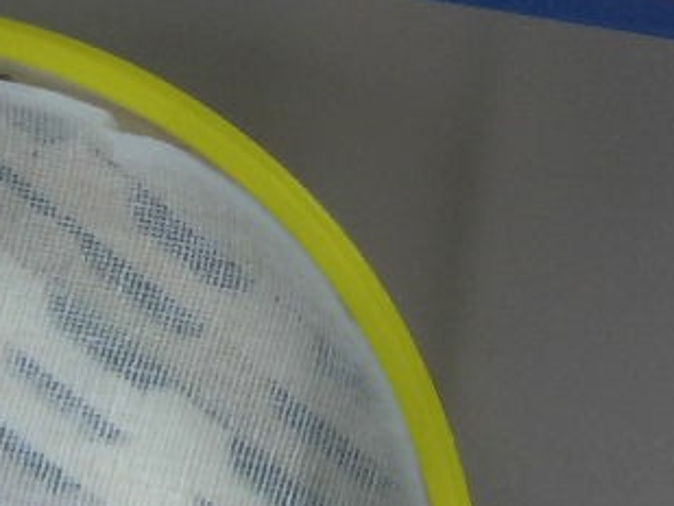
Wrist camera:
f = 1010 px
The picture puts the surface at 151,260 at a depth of 9 in.
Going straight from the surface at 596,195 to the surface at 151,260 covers 4 in.
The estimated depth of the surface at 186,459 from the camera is 9 in.
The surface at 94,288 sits 9 in from the camera.
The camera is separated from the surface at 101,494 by 9 in.
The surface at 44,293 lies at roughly 9 in from the camera.
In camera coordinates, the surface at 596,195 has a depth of 9 in.
